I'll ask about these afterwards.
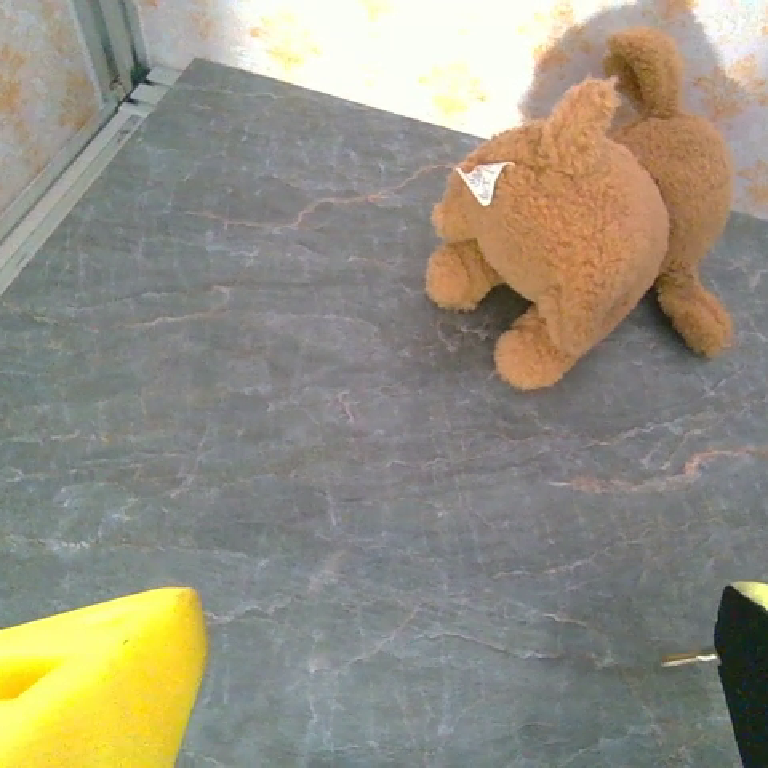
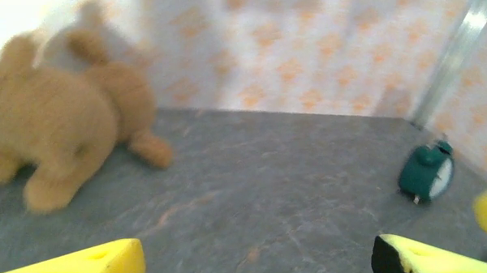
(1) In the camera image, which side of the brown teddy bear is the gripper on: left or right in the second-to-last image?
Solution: left
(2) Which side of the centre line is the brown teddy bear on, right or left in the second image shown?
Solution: left
